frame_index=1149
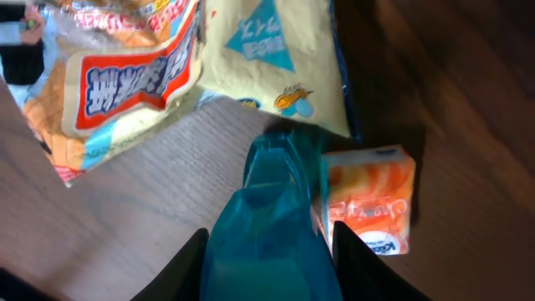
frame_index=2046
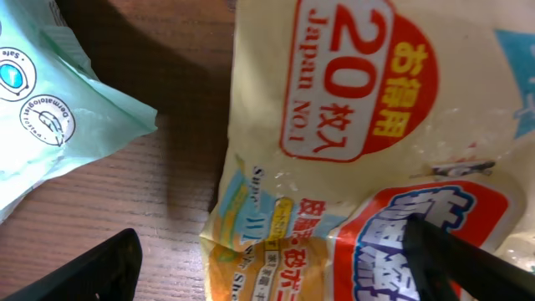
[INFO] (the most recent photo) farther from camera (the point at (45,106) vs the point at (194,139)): The point at (194,139).
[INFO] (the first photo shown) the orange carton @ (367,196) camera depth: 163 mm.
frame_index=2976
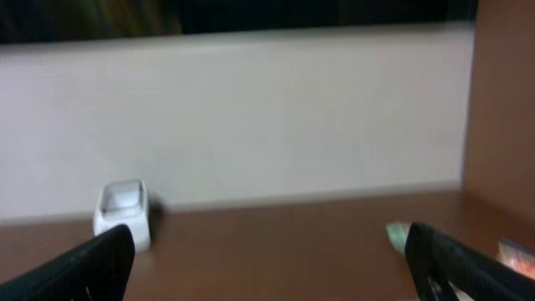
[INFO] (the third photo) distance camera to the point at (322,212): 572 mm.
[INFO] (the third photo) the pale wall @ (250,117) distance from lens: 598 mm.
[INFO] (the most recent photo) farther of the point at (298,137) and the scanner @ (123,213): The point at (298,137).
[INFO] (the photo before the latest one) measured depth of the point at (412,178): 69 mm.
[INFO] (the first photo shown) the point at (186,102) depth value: 125 mm.
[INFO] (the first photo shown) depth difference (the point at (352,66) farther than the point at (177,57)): 41 mm.
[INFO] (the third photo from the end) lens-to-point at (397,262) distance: 214 mm.
